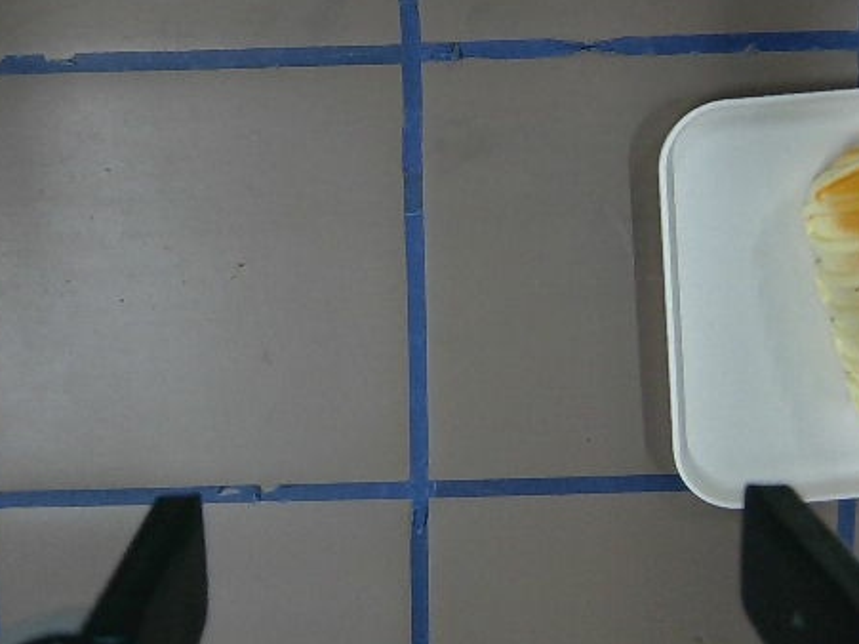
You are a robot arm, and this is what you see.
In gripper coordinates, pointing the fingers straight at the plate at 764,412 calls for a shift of 18 cm right and 9 cm down.
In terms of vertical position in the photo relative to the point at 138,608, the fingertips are further up.
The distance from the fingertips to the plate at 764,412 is 37 cm.
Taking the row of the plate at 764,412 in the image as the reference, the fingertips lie below it.
